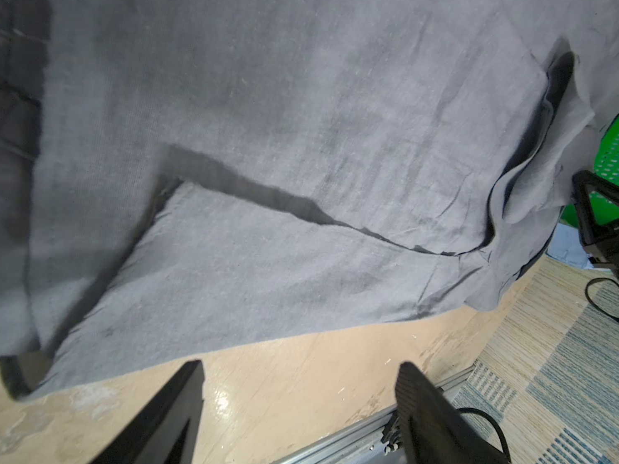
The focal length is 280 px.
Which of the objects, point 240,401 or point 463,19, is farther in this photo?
point 240,401

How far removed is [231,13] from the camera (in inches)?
3.58

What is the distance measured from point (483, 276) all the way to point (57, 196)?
1.386ft

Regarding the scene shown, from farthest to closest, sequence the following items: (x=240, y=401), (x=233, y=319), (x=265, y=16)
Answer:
1. (x=240, y=401)
2. (x=233, y=319)
3. (x=265, y=16)

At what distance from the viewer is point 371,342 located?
31.7 cm

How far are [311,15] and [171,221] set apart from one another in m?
0.097

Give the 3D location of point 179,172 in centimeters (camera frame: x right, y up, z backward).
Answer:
(-4.8, 2.1, -10.0)

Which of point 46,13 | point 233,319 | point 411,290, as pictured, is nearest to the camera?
point 46,13

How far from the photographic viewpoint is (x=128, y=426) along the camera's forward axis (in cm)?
6.4

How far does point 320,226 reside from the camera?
6.35 inches

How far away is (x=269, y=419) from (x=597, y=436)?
78.3cm

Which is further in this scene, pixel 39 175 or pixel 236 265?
pixel 236 265

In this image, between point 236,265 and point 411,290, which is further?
point 411,290

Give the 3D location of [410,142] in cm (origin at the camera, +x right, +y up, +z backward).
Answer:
(6.7, 5.7, -18.8)

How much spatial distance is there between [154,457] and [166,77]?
94 millimetres

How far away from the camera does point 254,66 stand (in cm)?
10.4

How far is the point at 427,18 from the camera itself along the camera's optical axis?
150 millimetres

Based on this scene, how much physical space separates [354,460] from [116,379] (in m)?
0.472

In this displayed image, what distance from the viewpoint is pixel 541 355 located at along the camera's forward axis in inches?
27.98

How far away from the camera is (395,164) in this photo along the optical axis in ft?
0.620

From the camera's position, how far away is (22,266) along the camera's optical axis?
0.270 feet

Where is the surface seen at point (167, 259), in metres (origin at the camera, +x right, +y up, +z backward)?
(-0.057, -0.010, -0.110)

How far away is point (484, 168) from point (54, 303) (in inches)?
12.54
